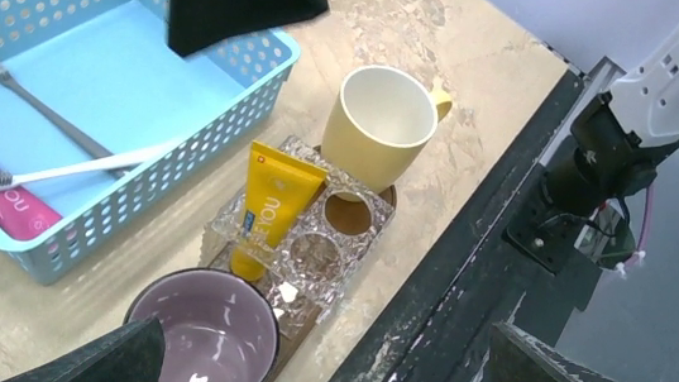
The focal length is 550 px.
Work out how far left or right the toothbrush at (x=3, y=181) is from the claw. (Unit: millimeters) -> Left 251mm.
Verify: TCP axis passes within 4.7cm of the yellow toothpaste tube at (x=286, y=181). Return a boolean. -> False
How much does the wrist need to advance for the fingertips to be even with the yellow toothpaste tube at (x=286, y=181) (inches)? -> About 6.3in.
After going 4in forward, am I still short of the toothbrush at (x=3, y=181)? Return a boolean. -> True
